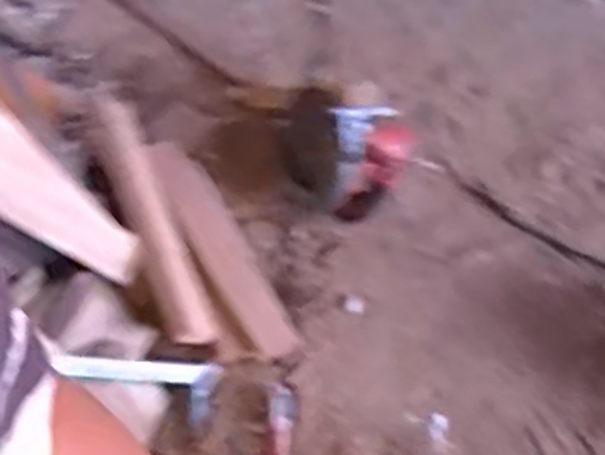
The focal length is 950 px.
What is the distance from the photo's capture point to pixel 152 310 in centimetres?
148.2

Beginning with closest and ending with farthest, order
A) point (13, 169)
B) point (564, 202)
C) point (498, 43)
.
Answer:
point (13, 169), point (564, 202), point (498, 43)

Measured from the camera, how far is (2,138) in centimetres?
137.8

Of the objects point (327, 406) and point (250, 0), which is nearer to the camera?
point (327, 406)

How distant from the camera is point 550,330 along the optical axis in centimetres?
144.4

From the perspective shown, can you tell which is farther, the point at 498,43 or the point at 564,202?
the point at 498,43

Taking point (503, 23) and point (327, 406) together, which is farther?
point (503, 23)

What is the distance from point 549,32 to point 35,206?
0.973 metres

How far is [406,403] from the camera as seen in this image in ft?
4.673

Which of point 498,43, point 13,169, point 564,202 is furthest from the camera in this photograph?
point 498,43

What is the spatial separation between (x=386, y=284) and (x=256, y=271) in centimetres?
21.7

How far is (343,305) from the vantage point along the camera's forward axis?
150.6 centimetres

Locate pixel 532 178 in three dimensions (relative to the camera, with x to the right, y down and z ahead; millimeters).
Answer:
(387, -83, 1577)

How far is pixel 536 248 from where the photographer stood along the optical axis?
151.6 cm

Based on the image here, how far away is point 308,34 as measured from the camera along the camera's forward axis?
5.959 feet

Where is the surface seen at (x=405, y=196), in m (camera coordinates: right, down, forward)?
(0.171, -0.051, 1.577)

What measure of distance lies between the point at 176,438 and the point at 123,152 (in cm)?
48.4

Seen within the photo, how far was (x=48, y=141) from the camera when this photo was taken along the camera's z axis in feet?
4.982

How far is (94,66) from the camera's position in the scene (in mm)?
1803

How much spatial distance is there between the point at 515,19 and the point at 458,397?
2.480 feet

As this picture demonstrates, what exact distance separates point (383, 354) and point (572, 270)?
333mm

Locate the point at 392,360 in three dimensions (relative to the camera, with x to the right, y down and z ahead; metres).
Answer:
(0.140, 0.207, 1.456)

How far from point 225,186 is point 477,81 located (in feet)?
1.593
